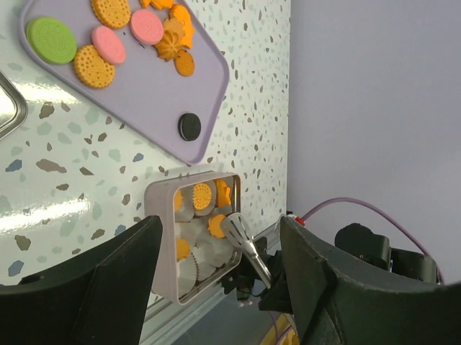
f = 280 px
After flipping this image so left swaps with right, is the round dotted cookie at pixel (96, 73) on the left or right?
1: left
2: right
2

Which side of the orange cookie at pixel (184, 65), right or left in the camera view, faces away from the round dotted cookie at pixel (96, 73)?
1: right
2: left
1

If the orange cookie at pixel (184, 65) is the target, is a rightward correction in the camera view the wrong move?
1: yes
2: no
1

